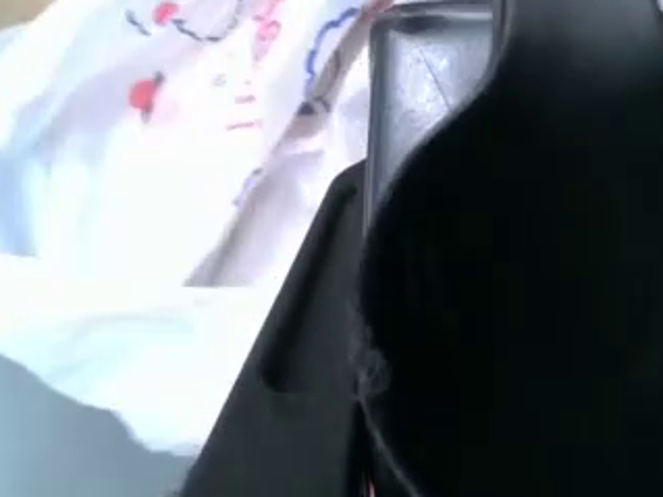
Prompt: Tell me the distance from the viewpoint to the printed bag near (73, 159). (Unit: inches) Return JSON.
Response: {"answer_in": 10.5}

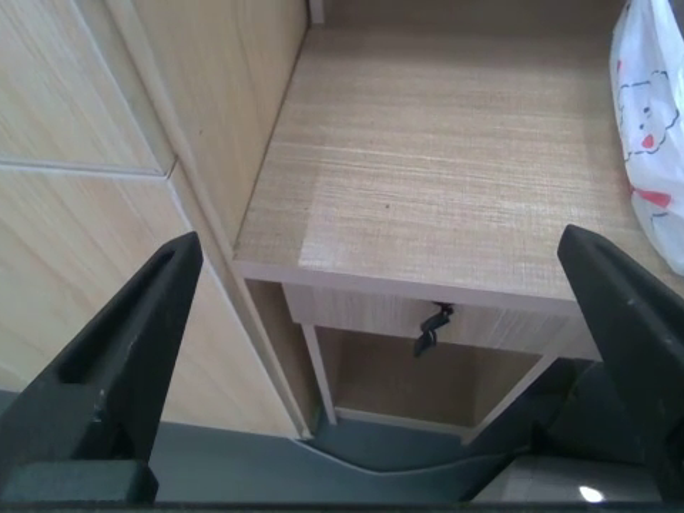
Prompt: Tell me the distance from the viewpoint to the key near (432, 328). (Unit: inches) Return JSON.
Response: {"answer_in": 14.5}

